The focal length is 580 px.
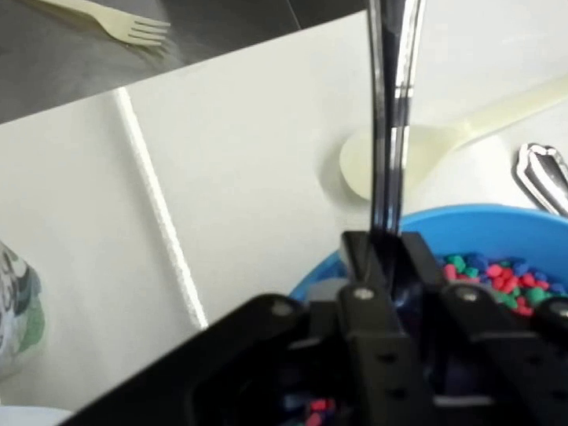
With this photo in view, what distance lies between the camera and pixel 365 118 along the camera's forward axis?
0.275 meters

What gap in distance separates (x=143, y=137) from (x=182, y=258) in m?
0.059

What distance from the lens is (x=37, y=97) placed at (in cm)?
44.2

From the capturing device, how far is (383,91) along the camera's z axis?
0.491ft

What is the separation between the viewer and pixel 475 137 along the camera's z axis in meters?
0.272

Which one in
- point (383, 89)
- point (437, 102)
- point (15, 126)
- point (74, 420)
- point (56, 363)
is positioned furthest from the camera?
point (437, 102)

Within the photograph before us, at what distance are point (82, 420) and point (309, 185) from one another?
18.7cm

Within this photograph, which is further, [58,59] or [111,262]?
[58,59]

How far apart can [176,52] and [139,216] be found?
243 millimetres

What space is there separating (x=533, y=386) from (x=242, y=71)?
0.216m

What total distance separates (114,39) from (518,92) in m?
0.314

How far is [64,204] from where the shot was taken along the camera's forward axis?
0.828 feet

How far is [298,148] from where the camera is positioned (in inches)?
10.57

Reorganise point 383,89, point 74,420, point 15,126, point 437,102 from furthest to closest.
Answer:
point 437,102, point 15,126, point 383,89, point 74,420

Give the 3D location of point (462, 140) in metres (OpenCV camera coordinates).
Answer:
(0.082, -0.034, 0.269)

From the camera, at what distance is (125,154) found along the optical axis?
0.854 ft

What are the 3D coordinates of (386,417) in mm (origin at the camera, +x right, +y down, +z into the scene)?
(15, 29, 82)

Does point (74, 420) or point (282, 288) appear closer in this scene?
point (74, 420)

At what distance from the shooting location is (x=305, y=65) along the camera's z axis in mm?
279

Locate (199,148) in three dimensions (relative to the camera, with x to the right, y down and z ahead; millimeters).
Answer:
(-39, -29, 264)

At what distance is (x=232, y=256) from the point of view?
254mm

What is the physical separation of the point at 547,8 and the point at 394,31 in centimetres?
20.0

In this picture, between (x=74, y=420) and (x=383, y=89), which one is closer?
(x=74, y=420)
